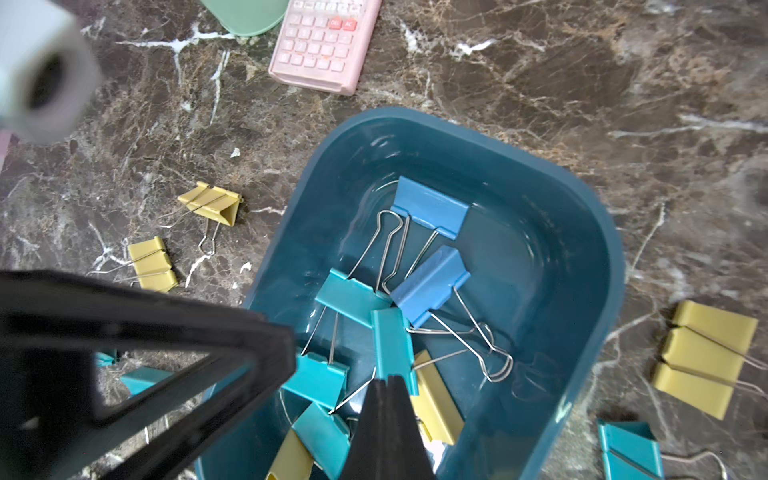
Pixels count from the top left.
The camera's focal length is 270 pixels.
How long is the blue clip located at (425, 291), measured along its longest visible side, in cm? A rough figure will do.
5 cm
